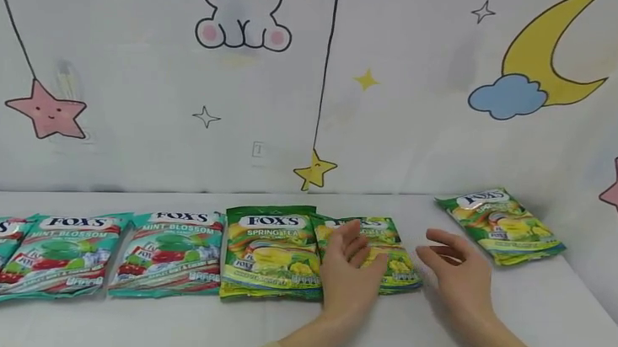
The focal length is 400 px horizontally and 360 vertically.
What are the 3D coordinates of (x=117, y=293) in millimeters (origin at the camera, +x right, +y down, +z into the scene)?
(-235, 163, 466)

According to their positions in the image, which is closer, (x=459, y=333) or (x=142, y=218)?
(x=459, y=333)

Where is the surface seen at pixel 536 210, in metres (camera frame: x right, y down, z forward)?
(0.402, 0.073, 0.721)

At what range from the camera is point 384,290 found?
1.696 ft

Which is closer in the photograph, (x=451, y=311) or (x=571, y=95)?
(x=451, y=311)

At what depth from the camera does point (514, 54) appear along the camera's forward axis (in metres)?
0.53

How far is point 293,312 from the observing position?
479 millimetres

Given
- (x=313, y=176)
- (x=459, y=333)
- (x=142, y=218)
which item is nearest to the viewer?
(x=459, y=333)

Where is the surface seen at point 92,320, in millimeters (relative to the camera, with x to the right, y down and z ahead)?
(-248, 188, 431)

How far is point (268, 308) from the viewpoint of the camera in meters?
0.48

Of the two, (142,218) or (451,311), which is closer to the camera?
(451,311)

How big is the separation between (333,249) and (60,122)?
41.9 centimetres

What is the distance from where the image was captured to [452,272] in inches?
18.75

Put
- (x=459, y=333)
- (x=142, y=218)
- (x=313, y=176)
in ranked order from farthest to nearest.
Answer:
(x=313, y=176), (x=142, y=218), (x=459, y=333)

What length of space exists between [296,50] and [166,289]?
1.210ft

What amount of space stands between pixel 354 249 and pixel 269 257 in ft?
0.38

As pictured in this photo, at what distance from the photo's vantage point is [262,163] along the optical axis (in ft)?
2.05

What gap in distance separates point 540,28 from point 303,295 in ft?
1.53

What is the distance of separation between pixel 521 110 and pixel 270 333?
48.6 cm

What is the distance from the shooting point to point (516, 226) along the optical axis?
610 millimetres

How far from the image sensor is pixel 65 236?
501mm

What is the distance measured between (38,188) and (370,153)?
535 mm

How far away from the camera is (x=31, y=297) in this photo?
439 millimetres
